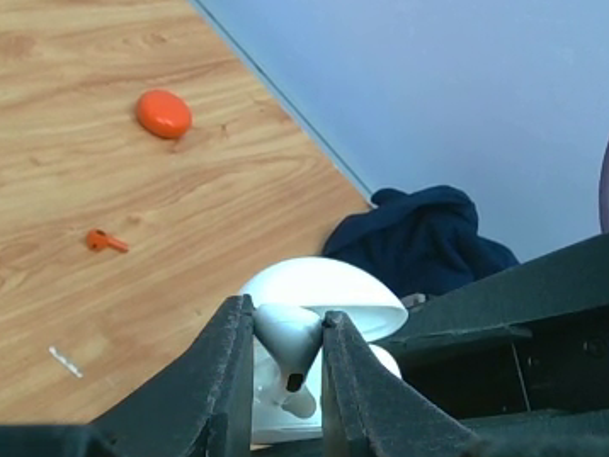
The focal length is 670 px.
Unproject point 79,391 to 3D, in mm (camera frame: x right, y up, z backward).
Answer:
(-136, -98, -395)

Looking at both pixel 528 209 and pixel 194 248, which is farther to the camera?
pixel 528 209

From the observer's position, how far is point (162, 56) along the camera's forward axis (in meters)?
0.659

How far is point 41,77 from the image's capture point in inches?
21.55

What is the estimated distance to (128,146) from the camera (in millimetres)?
552

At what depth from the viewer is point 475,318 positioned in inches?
7.47

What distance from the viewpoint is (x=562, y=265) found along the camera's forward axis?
0.631ft

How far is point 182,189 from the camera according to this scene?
55.6cm

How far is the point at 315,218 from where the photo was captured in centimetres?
63.0

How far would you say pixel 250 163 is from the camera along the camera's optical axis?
0.628 m

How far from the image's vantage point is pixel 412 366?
211 mm

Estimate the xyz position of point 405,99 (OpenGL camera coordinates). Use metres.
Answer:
(0.112, 0.143, -0.743)

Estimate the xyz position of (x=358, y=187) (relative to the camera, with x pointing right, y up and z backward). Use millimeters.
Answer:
(61, 46, -765)

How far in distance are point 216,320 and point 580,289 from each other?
11.0 centimetres

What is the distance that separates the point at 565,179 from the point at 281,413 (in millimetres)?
587

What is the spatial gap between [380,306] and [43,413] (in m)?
0.286

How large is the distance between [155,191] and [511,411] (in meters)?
0.388

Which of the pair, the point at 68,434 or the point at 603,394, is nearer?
the point at 68,434

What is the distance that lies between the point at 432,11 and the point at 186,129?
0.975 ft

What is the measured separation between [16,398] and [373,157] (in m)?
0.518

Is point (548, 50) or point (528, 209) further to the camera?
point (528, 209)

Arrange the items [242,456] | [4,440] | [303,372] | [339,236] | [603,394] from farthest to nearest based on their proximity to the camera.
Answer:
[339,236] > [603,394] > [303,372] > [242,456] > [4,440]

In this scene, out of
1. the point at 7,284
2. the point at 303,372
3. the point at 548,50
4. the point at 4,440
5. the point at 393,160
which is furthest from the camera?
the point at 393,160
